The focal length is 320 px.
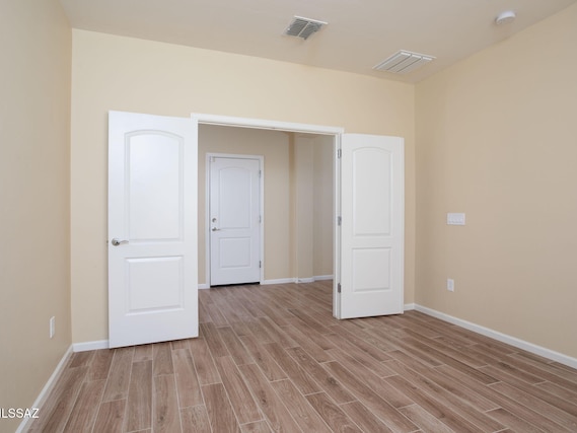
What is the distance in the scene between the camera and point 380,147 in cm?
374

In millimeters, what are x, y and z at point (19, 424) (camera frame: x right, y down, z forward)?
(-1425, 1102, 1618)

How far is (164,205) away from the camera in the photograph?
291cm

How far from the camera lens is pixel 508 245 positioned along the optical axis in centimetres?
307

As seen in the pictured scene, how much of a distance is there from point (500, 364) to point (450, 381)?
605 mm

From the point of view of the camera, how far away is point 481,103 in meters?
3.31

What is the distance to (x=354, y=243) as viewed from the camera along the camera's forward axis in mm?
3658

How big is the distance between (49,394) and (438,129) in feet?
14.3

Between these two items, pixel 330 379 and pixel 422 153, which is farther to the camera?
pixel 422 153

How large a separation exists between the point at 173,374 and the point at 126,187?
163cm

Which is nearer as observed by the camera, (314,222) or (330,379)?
(330,379)

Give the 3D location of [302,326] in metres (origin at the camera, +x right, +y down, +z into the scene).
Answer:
(0.15, 1.19, 3.45)

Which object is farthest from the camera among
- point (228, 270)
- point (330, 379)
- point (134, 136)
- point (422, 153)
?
point (228, 270)

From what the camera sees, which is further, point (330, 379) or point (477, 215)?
point (477, 215)

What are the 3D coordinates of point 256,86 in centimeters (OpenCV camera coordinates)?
(-35, -138, 336)

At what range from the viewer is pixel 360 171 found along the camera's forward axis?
3677 millimetres

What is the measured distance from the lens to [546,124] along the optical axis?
2.78 meters

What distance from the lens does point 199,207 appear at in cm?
525

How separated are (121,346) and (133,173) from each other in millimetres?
1549

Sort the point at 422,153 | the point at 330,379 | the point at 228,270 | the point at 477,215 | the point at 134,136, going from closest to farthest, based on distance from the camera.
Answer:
the point at 330,379 → the point at 134,136 → the point at 477,215 → the point at 422,153 → the point at 228,270

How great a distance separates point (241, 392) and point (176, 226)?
5.15 feet

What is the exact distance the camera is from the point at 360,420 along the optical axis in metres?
1.86

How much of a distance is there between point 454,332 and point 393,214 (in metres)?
1.38
